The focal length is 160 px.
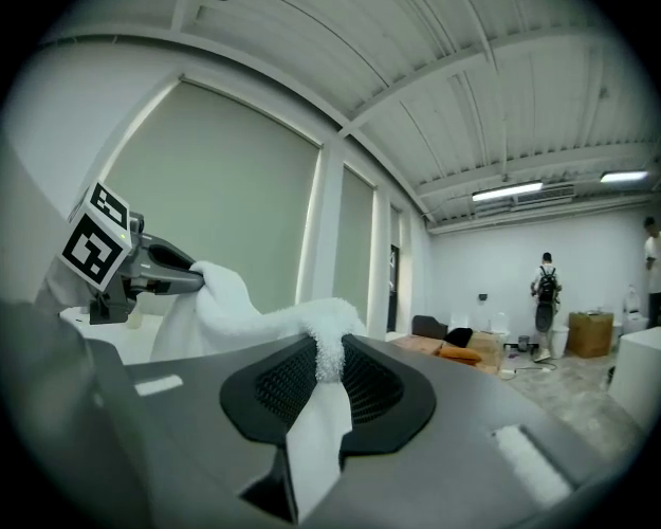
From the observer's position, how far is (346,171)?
5.647 ft

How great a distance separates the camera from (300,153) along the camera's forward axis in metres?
1.294

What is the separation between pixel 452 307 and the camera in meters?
2.859

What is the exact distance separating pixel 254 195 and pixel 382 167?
71.35 inches

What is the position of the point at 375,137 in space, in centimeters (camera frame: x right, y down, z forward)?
(54.6, -152.7, 154.6)

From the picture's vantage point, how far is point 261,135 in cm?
103.2

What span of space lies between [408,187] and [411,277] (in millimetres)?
1408

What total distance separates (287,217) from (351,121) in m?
1.181

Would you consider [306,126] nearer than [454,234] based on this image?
Yes

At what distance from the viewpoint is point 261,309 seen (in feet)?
3.451

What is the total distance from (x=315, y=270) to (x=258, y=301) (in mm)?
463

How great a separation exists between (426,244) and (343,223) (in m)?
2.354

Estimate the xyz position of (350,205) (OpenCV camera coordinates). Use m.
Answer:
(0.230, -0.671, 1.739)

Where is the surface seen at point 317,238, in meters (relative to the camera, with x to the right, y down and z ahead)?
(-0.099, -0.201, 1.217)

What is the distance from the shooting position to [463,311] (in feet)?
8.739

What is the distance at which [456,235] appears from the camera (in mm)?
3003

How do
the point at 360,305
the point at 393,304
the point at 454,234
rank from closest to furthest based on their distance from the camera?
1. the point at 360,305
2. the point at 393,304
3. the point at 454,234

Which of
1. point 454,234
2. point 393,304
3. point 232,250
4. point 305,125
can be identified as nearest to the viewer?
point 232,250

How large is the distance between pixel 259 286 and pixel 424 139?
234.6 centimetres

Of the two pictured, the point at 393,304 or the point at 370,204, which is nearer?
the point at 370,204

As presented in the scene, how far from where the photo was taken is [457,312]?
8.638ft

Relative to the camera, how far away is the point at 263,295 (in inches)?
41.99
